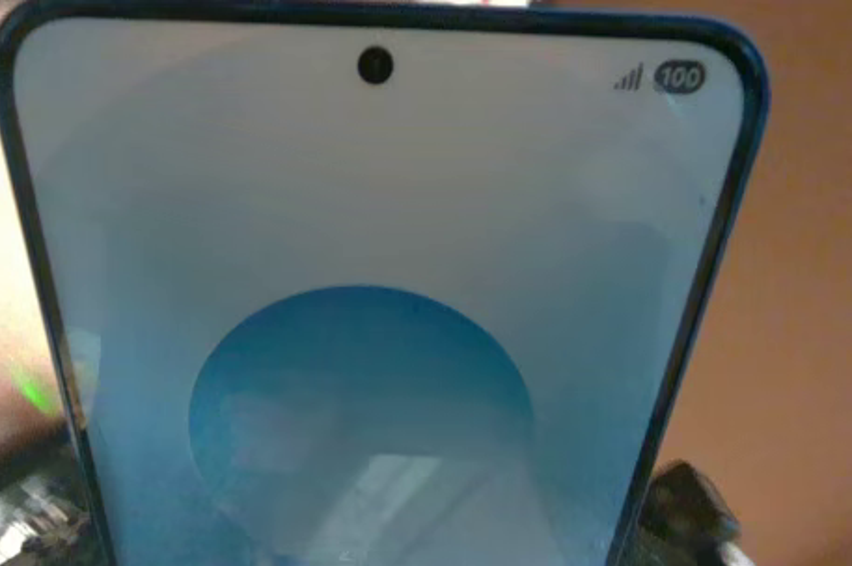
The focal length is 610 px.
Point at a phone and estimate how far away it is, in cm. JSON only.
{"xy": [379, 207], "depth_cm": 6.6}
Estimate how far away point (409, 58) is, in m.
0.06
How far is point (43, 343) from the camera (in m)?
0.38
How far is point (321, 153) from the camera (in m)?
0.06
